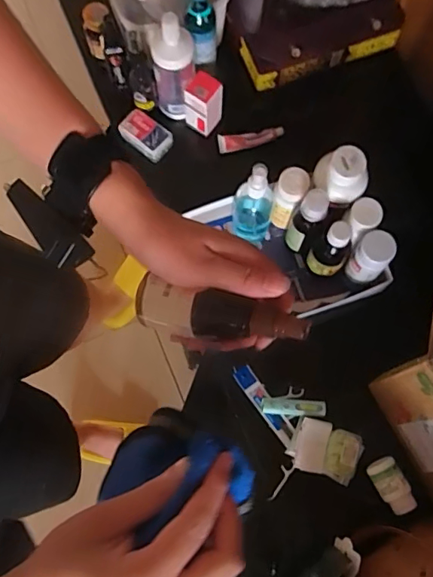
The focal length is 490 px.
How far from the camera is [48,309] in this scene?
0.574 metres

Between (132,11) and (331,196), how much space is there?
1.433ft

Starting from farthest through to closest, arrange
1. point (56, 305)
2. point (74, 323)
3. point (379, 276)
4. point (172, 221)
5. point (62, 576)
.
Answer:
point (379, 276), point (74, 323), point (56, 305), point (172, 221), point (62, 576)

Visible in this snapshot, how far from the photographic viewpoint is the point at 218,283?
12.96 inches

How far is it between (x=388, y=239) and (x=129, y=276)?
0.665 m

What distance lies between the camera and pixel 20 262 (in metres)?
0.576

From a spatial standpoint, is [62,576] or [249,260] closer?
[62,576]

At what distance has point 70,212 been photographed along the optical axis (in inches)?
13.96

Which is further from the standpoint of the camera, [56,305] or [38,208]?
[56,305]

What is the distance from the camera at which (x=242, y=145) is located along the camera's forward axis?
2.727 ft

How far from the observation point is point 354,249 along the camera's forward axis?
707 mm

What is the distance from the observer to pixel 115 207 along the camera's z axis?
33.7 cm

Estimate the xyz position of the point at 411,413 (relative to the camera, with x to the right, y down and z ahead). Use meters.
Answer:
(0.252, 0.163, 0.628)

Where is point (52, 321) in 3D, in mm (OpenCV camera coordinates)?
(-193, 40, 576)

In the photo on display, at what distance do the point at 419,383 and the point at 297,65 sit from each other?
54.2 cm

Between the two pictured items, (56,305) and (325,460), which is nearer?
(56,305)

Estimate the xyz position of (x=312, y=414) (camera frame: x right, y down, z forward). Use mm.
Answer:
(137, 182, 690)

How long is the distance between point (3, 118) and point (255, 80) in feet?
1.908

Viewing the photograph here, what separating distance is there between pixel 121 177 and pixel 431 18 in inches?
27.71

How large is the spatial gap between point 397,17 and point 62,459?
84.9 centimetres

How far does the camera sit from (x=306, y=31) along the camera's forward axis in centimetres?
84.4

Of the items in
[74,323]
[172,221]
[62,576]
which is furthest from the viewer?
[74,323]

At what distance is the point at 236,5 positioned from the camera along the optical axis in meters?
0.849
